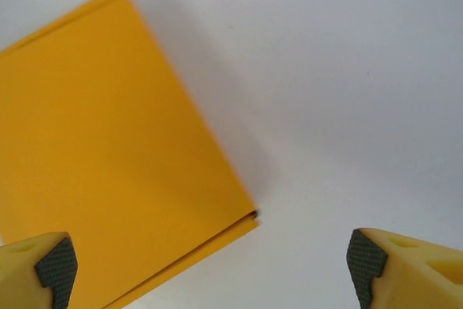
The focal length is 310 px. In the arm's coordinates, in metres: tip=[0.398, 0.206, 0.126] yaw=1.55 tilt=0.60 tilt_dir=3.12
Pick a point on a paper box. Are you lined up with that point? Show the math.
Paper box: pixel (90, 153)
Going straight down, the gripper lands at: (212, 216)
Gap right in the picture: about -0.063 m
Gap up in the picture: about 0.033 m
Picture right, in the arm's axes = (cos(yaw), sin(yaw)) = (cos(1.55), sin(1.55)) = (0.021, 1.000)
Picture up, in the arm's axes = (-sin(yaw), cos(yaw)) = (-1.000, 0.021)
Move = gap right * picture right + gap up * picture up = -0.063 * (0.021, 1.000) + 0.033 * (-1.000, 0.021) = (-0.034, -0.062) m
Target = tip + move = (0.398, 0.206) + (-0.034, -0.062) = (0.364, 0.144) m
Distance to move = sqrt((-0.034)^2 + (-0.062)^2) = 0.071 m
Lined up (within 0.02 m)? 0.071 >= 0.02, so no
